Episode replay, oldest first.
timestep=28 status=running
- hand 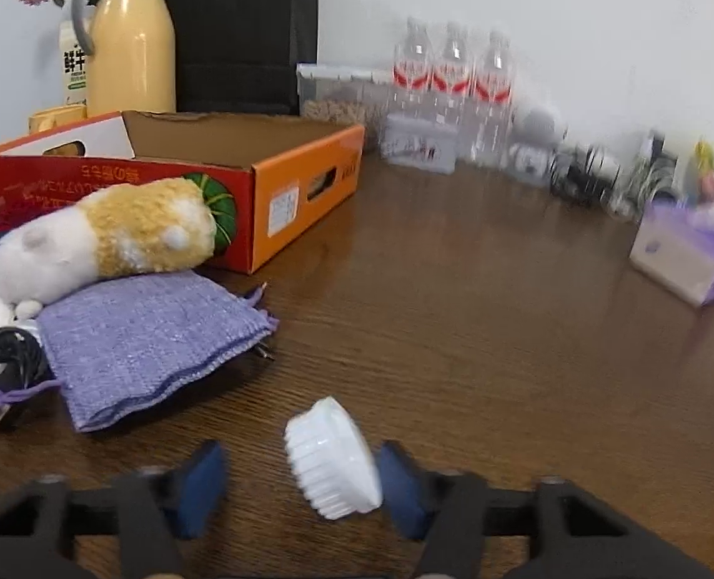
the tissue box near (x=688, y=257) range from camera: 14.4 inches
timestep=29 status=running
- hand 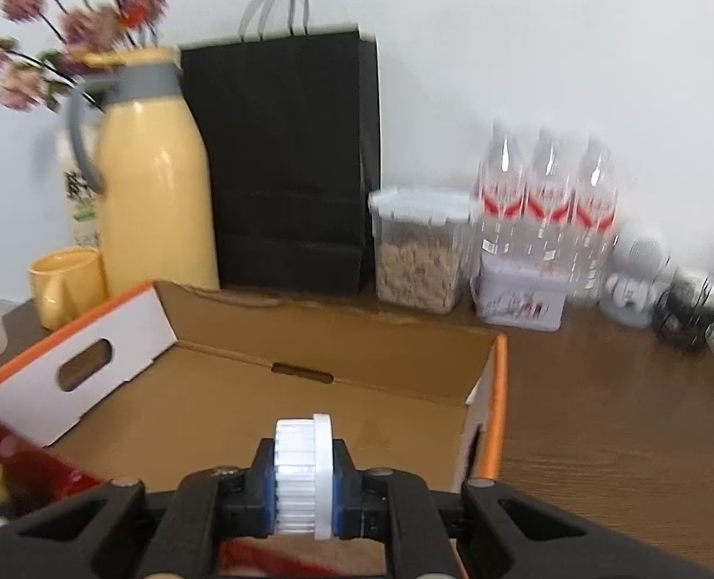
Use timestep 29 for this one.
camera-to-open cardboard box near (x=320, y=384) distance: 15.4 inches
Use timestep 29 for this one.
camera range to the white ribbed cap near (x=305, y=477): 4.4 inches
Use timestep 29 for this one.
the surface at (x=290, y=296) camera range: 22.9 inches
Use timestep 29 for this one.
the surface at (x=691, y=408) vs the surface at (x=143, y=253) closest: the surface at (x=691, y=408)
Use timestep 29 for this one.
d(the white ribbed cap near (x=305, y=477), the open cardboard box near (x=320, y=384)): 11.2 inches
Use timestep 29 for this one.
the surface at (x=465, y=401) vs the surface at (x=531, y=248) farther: the surface at (x=531, y=248)
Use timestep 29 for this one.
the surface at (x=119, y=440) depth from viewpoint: 12.2 inches
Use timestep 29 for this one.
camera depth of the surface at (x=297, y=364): 16.1 inches
